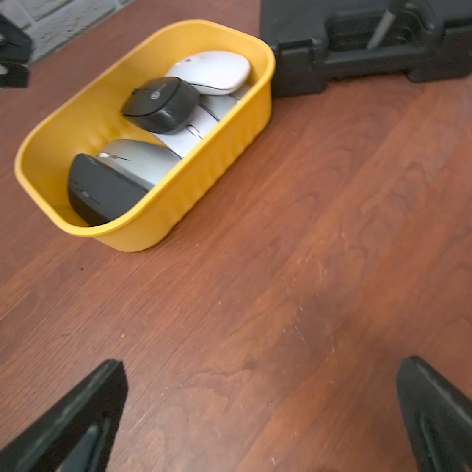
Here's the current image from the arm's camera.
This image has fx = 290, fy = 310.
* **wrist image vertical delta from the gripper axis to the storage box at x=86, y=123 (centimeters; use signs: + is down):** -3.2
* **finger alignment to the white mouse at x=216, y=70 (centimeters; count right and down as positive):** -5.3, -8.0
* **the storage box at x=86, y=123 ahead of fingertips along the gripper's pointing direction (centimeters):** 25.3
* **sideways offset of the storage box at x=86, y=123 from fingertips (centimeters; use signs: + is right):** -19.4
